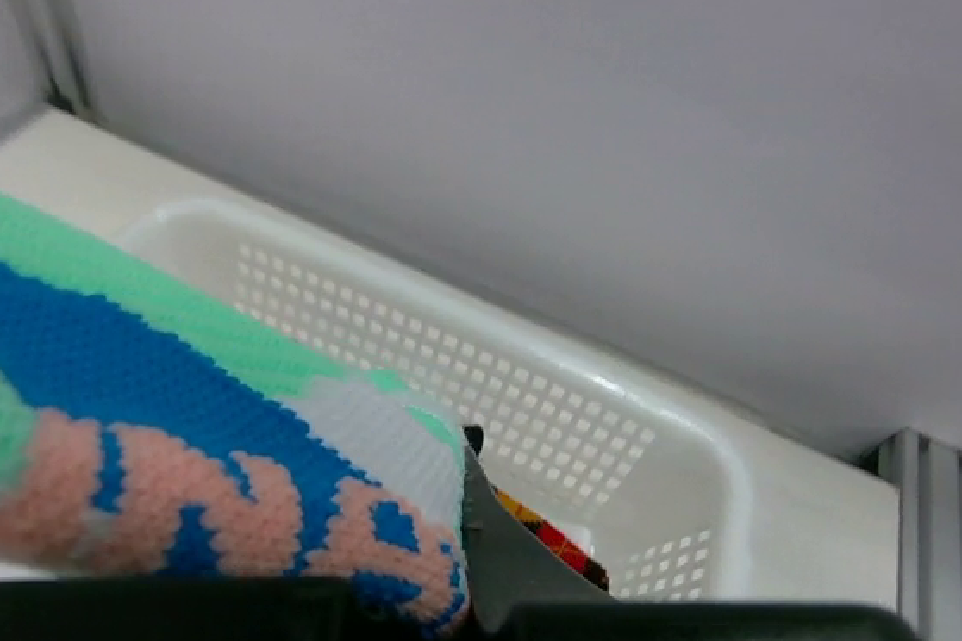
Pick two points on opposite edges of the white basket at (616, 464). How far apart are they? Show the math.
True size ≈ 31.5 cm
Opposite edges: (225, 204), (742, 565)
Apparent size = √((742 − 225)² + (565 − 204)²) = 631 px
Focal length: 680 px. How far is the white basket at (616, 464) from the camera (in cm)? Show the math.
Depth = focal length × true size / apparent size = 680 × 31.5 / 631 = 33.9 cm
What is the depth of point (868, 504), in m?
0.46
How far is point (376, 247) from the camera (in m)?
0.56
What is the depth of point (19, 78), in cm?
53.4
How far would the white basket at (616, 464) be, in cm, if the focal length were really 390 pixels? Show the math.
Depth = focal length × true size / apparent size = 390 × 31.5 / 631 = 19.5 cm
